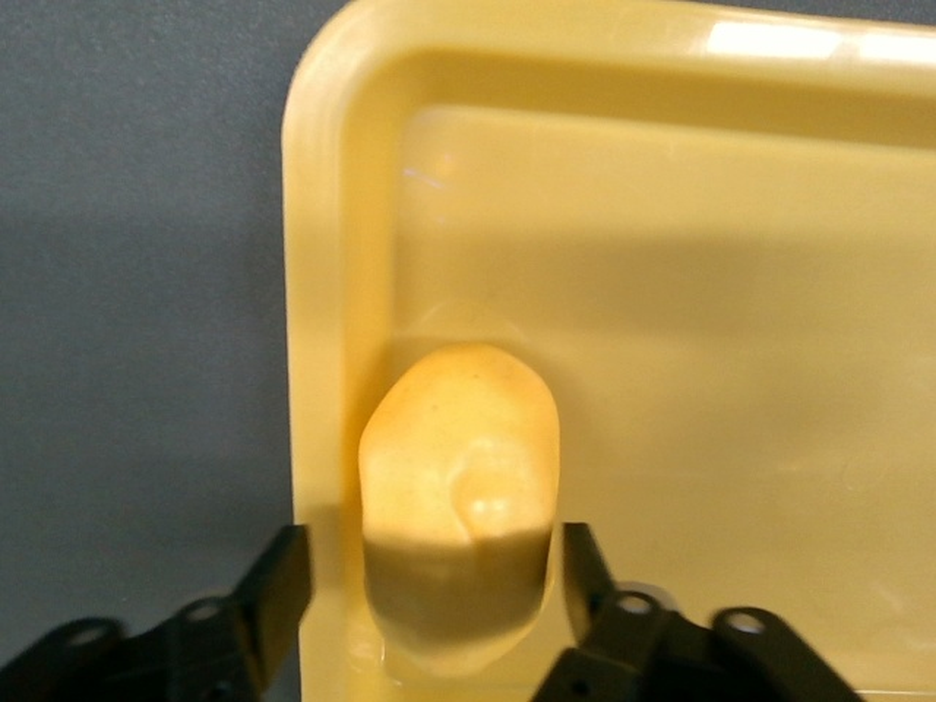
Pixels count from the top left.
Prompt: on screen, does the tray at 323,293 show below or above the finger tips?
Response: above

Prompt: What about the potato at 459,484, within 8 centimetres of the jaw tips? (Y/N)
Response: Y

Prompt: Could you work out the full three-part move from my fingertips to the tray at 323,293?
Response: 2.8 centimetres left, 8.0 centimetres up and 1.2 centimetres back

